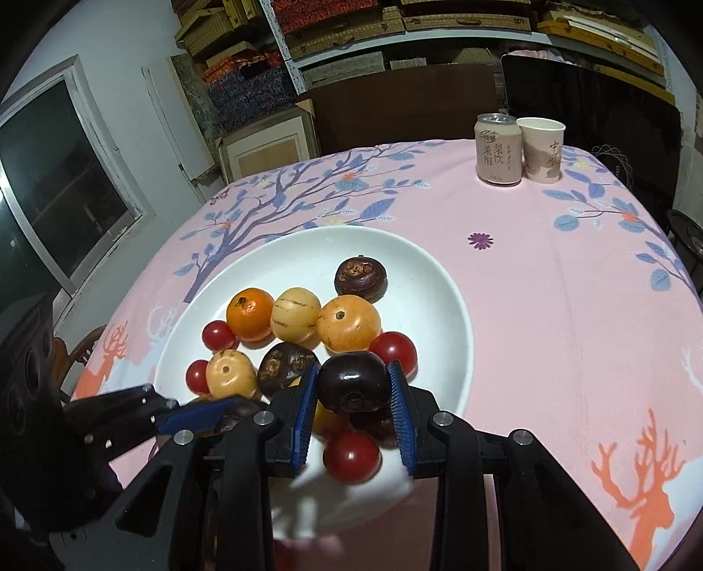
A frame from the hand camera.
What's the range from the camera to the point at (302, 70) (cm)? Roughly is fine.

Approx. 93 centimeters

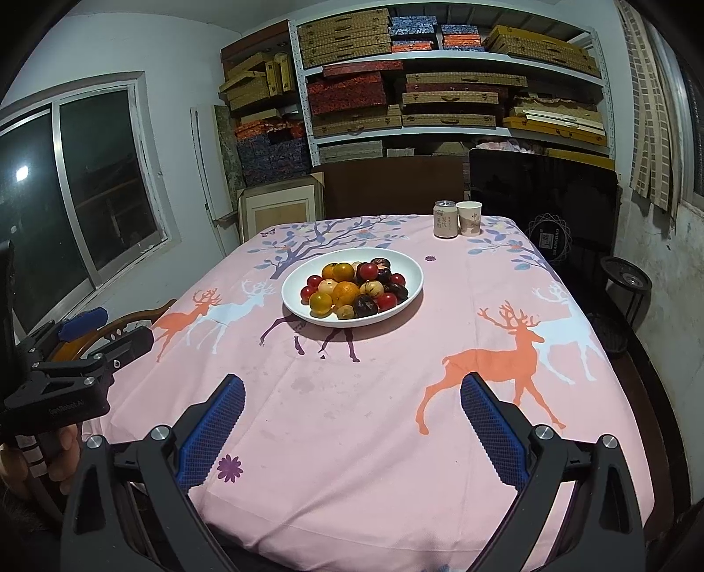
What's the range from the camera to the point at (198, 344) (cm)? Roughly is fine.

Approx. 43 centimeters

